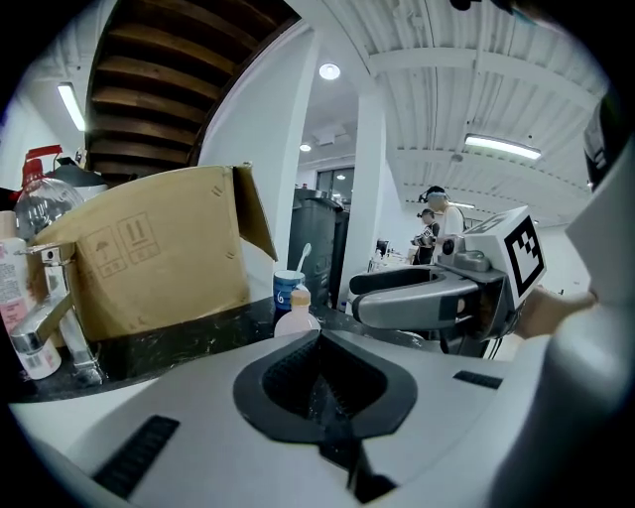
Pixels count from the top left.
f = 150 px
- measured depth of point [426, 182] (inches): 133
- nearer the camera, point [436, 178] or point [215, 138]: point [215, 138]
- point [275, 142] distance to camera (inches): 25
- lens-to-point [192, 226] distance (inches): 8
